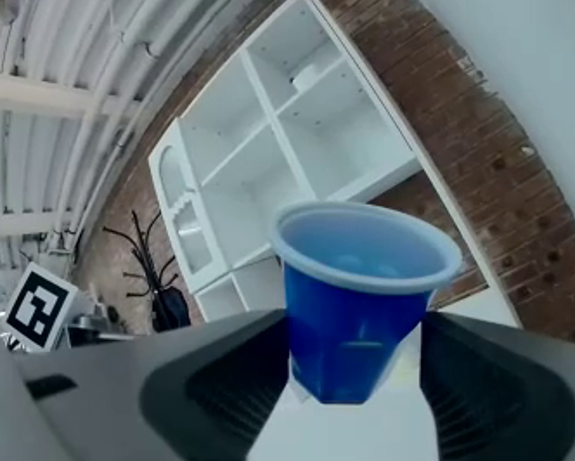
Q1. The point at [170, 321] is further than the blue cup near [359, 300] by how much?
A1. 111.7 cm

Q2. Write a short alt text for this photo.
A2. A gripper holds a blue plastic cup in front of a white shelving unit and a brick wall.

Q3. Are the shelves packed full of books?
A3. No, the shelves are mostly empty.

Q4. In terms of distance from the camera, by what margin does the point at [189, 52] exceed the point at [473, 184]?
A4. 66.2 cm

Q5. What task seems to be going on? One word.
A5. Grasping

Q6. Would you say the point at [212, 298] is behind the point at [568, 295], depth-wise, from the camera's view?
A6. yes

